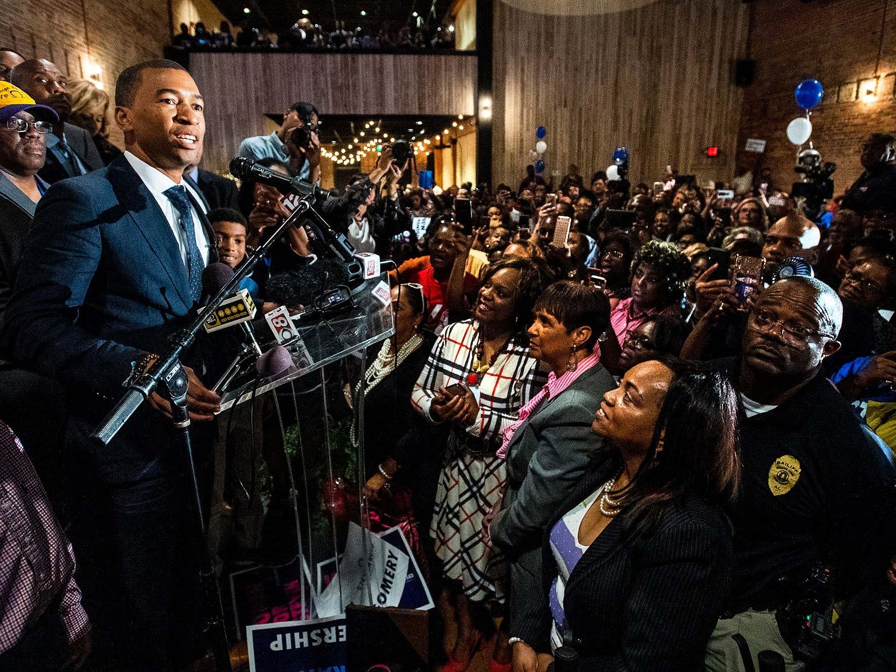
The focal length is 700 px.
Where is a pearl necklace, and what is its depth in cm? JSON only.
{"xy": [384, 368], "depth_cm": 174.9}
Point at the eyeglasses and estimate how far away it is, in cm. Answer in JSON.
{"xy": [787, 328], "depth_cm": 119.6}
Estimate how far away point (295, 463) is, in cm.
112.1
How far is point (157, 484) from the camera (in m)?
1.13
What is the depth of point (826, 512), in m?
1.10
